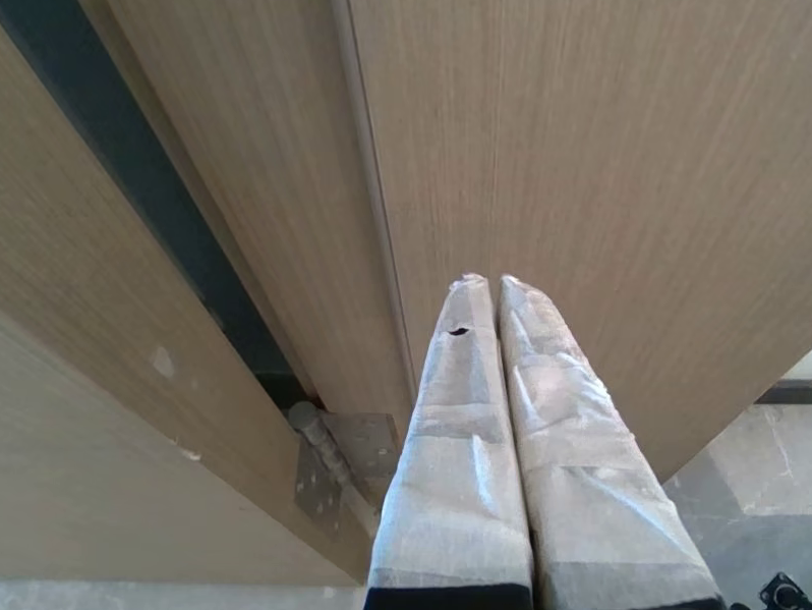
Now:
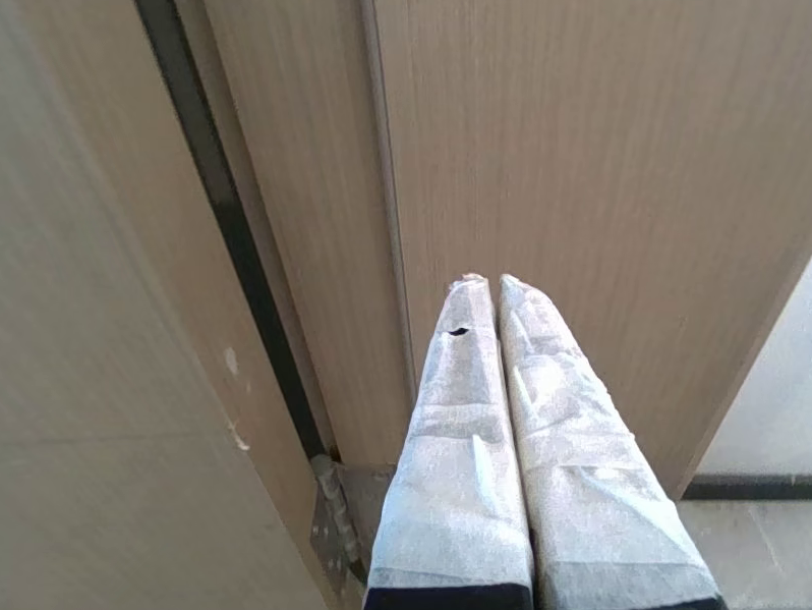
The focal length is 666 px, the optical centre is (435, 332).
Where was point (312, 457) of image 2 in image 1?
[291, 409]
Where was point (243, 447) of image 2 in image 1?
[193, 457]
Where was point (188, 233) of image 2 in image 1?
[66, 219]
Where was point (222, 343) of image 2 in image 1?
[146, 347]
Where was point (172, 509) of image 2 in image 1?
[124, 497]
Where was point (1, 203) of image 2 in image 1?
out of view
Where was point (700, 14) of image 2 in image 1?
out of view
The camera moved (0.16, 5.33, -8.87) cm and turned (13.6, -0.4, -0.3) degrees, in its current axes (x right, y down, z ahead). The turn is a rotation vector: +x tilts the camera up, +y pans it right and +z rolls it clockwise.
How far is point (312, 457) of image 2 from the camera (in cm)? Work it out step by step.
Same point in image 1: (291, 409)
Lens distortion: small
With the camera's turn undone = (291, 409) rotated by (-13.6, 0.4, 0.3) degrees = (287, 576)
Disparity in y = 576 - 457 = 119 px
Pixels from centre = 576 - 332 = 244 px
Depth = (focal length × move down - pixels from centre × move ahead) / disparity = (666 × 5.33 - 244 × (-8.87)) / 119 = (3549.78 - (-2164.28)) / 119 = 5714.06 / 119 = 48.0 cm
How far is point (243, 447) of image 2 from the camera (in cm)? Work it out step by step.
Same point in image 1: (193, 457)
Lens distortion: small
With the camera's turn undone = (193, 457) rotated by (-13.6, 0.4, 0.3) degrees = (179, 630)
Disparity in y = 630 - 447 = 183 px
Pixels from centre = 630 - 332 = 298 px
Depth = (focal length × move down - pixels from centre × move ahead) / disparity = (666 × 5.33 - 298 × (-8.87)) / 183 = (3549.78 - (-2643.26)) / 183 = 6193.04 / 183 = 33.8 cm
